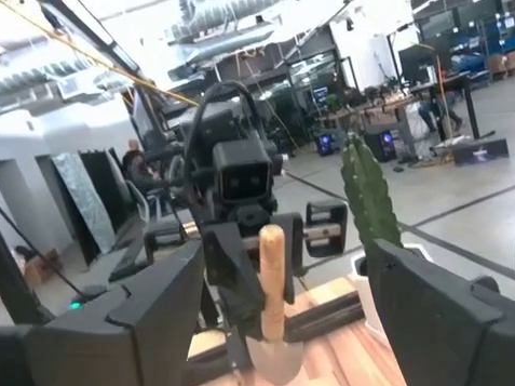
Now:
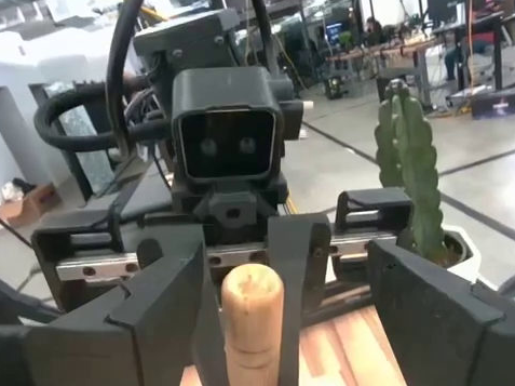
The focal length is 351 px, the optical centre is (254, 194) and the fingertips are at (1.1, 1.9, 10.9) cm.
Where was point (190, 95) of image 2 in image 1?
[225, 156]
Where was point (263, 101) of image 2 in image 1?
[263, 157]
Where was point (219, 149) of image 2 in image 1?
[240, 183]
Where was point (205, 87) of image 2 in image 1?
[231, 151]
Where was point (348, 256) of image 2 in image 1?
[315, 242]
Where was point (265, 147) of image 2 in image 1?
[264, 181]
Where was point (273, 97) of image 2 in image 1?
[267, 154]
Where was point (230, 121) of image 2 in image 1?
[246, 168]
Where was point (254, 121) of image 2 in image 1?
[258, 168]
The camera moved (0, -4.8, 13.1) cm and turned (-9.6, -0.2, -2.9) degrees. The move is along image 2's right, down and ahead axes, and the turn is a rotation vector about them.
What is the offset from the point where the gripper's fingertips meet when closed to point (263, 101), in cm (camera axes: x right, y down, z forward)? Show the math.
Same point in image 1: (263, 157)
Lens distortion: too large to triangulate
Estimated depth ≈ 15.4 cm
Right of the camera = (x − centre x) × depth ÷ focal length = (263 − 254) × 15.4 ÷ 351 = 0.4 cm
Down from the camera = (y − centre y) × depth ÷ focal length = (101 − 194) × 15.4 ÷ 351 = -4.1 cm
Offset = (right, down, depth) − fingertips = (0.4, -4.1, 15.4) − (1.1, 1.9, 10.9) = (-0.7, -6.0, 4.5) cm
Between the fingers? no
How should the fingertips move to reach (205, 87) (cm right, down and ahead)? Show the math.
Same point in image 1: (231, 151)
Lens distortion: too large to triangulate
Estimated depth ≈ 15.7 cm
Right of the camera = (x − centre x) × depth ÷ focal length = (205 − 254) × 15.7 ÷ 351 = -2.2 cm
Down from the camera = (y − centre y) × depth ÷ focal length = (87 − 194) × 15.7 ÷ 351 = -4.8 cm
Offset = (right, down, depth) − fingertips = (-2.2, -4.8, 15.7) − (1.1, 1.9, 10.9) = (-3.3, -6.7, 4.8) cm
Between the fingers? no
